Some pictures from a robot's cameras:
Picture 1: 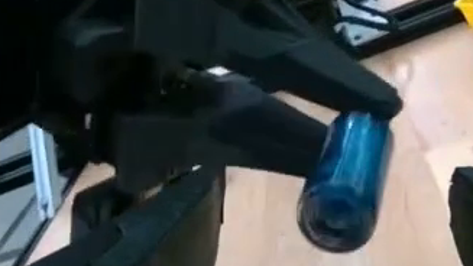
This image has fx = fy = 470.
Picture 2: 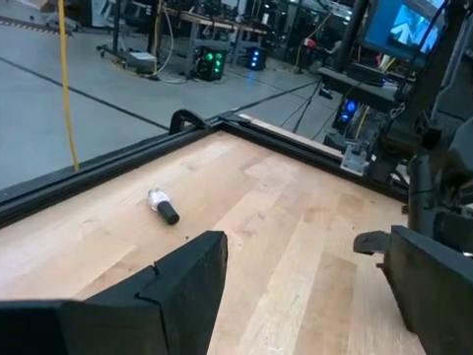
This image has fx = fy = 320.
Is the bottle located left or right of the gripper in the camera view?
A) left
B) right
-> A
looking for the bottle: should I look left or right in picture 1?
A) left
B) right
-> B
